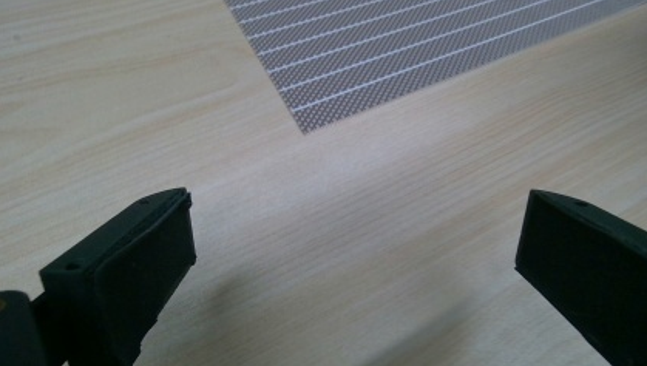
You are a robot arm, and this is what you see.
Q1. How far is point column 264, row 67 from me, looking through this camera? Give it in centimetres. Digits only.
A1. 15.5

Q2. What depth does the camera see point column 247, row 142 at? Give it in centimetres. Digits only.
A2. 13.6

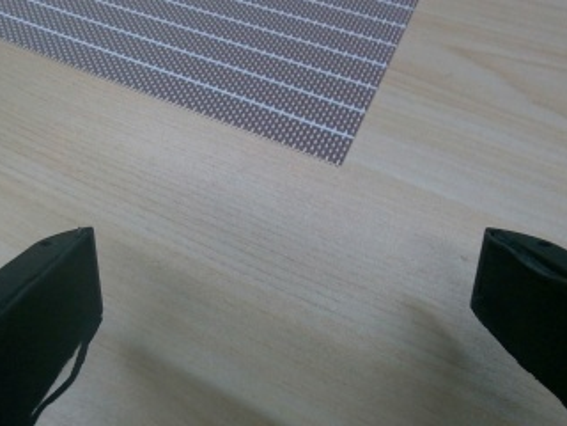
Q3. How far is point column 369, row 48 from me, looking through this camera? Give it in centimetres. Digits only.
A3. 15.6

Q4. What depth does the camera see point column 452, row 25 at? Give it in centimetres. Digits only.
A4. 16.5

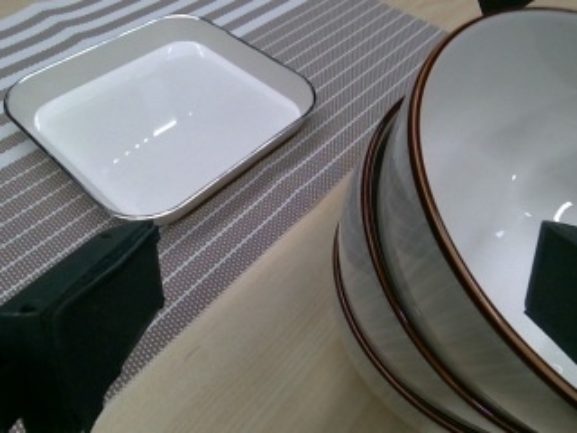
Q5. How far is point column 103, row 107 from me, looking through this camera? Give it in centimetres. Digits only.
A5. 26.6

Q6. What depth does the camera see point column 267, row 91 at? Give it in centimetres. Digits only.
A6. 28.1

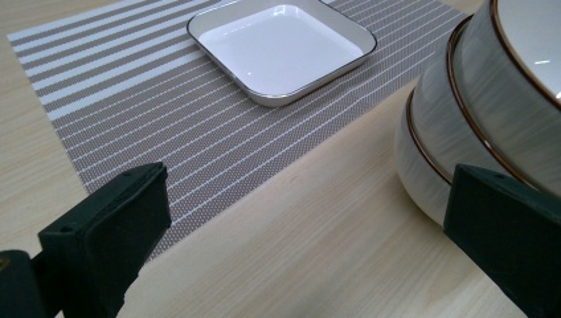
Q7. How far is point column 375, row 210 from me, looking through this camera? Give it in centimetres. Digits only.
A7. 20.0

Q8. What depth does the camera see point column 278, row 270 at? Give it in centimetres. Digits only.
A8. 17.4

